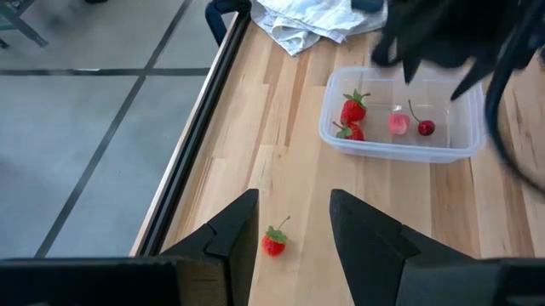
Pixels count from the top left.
Best lateral move for the gripper to clear the loose strawberry at <272, 242>: right.
The way the black frame rail at <183, 153> must go, vertically in the frame, to land at the loose strawberry at <272, 242> is down.
From the camera's view, relative to the black frame rail at <183, 153>, the loose strawberry at <272, 242> is on the right.
